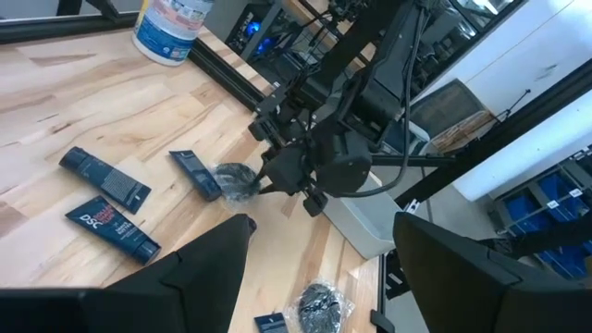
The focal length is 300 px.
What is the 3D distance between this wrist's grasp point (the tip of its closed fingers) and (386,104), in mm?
334

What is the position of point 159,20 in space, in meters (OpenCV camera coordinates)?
(-0.257, -0.277, 0.552)

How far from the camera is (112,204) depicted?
1.222ft

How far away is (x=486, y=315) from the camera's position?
0.208ft

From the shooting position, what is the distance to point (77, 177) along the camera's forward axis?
36.7 cm

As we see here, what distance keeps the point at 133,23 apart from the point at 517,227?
5.300 meters

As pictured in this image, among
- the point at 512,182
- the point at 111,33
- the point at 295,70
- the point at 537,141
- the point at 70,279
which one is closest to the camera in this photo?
the point at 70,279

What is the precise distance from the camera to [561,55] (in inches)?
145.32

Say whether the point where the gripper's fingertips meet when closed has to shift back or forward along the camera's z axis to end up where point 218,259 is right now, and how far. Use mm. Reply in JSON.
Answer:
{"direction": "back", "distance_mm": 34}

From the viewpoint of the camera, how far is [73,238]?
1.069ft

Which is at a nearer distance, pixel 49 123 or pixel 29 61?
pixel 49 123

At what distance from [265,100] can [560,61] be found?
4.649 metres

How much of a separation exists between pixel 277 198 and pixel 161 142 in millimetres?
227

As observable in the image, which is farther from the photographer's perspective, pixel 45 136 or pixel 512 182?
pixel 512 182

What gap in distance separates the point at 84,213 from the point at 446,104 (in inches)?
102.62

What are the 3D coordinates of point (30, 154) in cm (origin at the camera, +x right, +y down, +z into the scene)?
(-31.6, -1.8, 35.1)

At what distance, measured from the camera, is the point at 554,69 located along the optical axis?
3.771 meters

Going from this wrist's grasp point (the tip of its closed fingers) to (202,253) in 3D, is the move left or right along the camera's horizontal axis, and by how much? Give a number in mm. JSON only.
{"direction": "left", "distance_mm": 33}

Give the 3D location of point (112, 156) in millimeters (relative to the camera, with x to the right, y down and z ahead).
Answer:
(-260, -18, 416)

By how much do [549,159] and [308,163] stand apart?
4.692 metres

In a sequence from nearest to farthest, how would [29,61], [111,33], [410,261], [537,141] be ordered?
[410,261], [29,61], [111,33], [537,141]

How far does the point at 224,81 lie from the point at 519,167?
177.18 inches

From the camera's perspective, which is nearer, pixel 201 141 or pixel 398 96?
pixel 398 96

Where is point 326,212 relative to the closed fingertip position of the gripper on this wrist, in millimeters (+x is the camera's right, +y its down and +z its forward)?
(50, 71, 528)

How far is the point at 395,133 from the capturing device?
7.658 feet

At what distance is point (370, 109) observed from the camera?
0.402m

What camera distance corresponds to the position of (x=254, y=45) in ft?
6.565
